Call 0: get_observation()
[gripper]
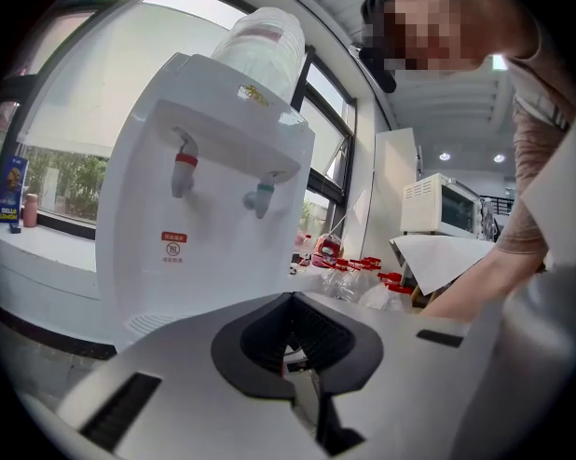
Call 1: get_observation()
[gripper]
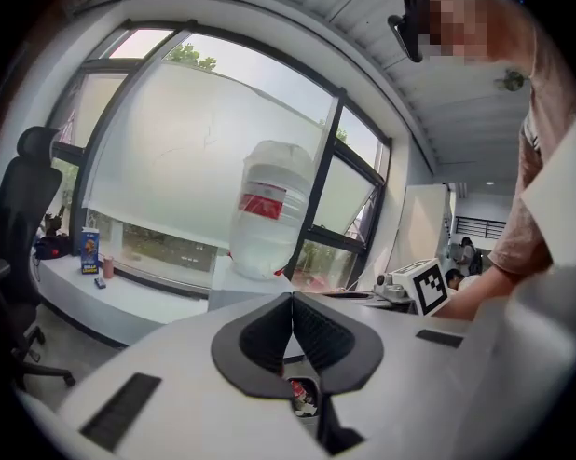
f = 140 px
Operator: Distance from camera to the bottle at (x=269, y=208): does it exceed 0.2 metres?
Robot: Yes
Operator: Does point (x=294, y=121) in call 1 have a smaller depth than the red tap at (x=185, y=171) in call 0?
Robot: No
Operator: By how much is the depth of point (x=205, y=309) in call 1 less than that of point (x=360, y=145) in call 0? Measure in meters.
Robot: 0.607 metres
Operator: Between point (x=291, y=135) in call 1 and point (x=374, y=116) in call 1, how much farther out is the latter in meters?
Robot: About 0.249 metres
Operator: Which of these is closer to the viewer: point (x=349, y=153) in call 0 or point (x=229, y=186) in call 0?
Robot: Point (x=229, y=186) in call 0
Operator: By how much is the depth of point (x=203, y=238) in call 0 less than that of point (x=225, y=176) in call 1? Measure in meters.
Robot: 0.669 metres
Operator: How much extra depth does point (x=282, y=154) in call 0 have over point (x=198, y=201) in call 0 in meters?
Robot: About 0.038 metres
